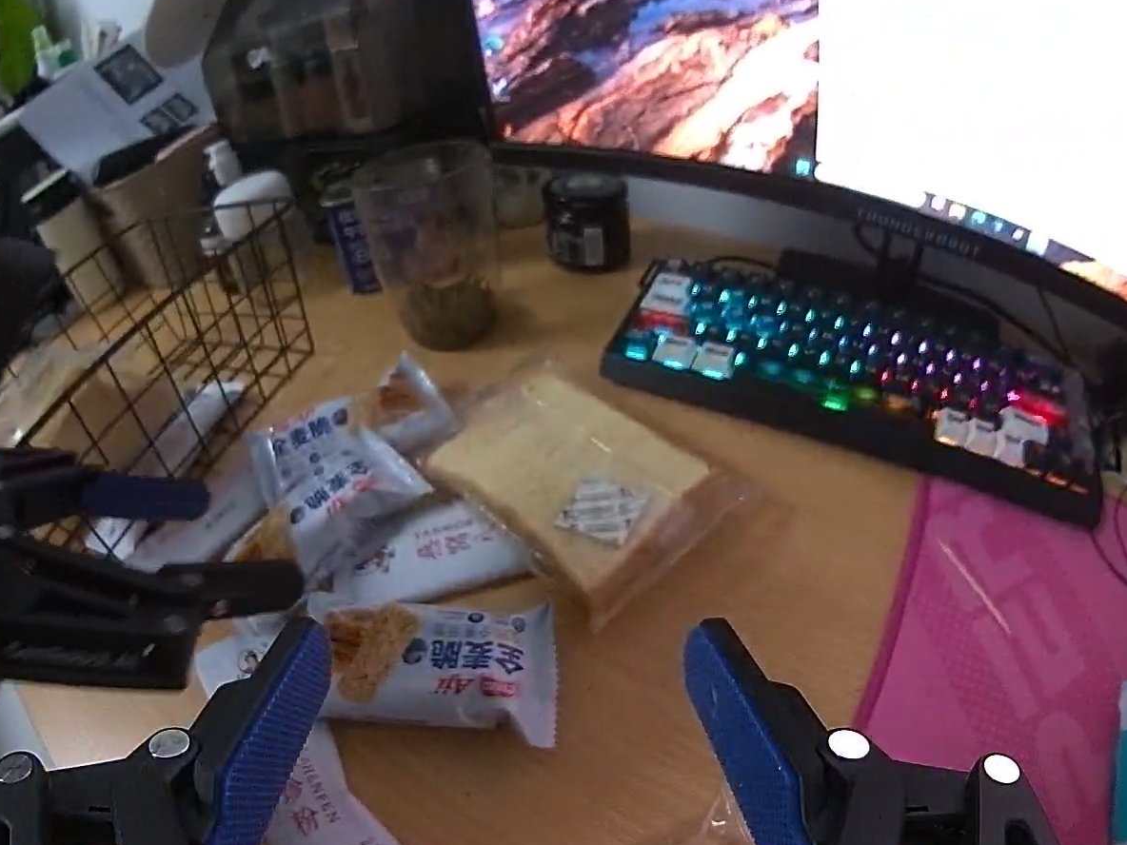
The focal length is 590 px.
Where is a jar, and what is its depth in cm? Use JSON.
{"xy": [424, 202], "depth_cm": 30.0}
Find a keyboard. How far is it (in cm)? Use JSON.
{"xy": [921, 386], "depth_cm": 25.9}
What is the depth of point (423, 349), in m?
0.392
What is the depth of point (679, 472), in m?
0.244
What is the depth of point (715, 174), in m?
0.291
